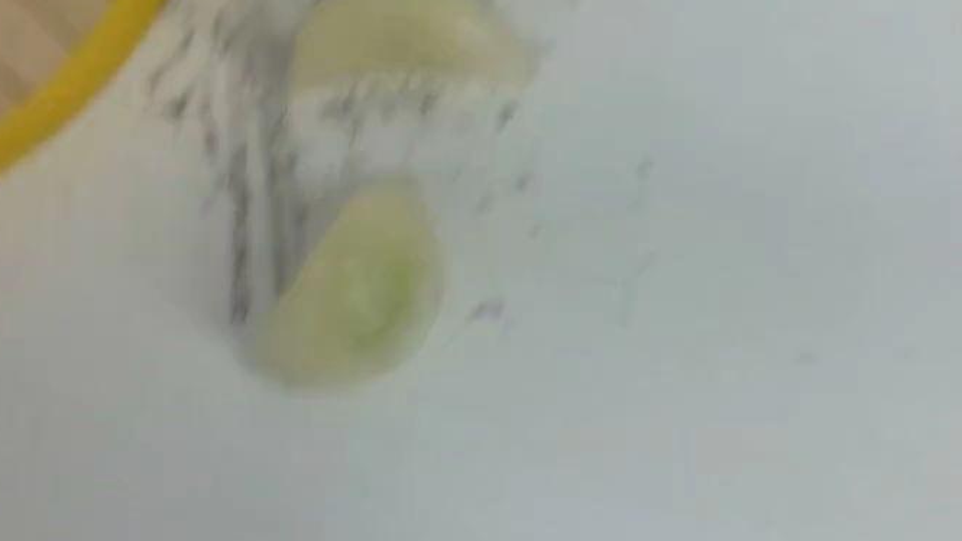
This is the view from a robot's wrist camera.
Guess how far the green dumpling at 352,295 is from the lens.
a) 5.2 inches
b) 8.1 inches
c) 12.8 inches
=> c
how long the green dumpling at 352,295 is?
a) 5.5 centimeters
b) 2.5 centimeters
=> a
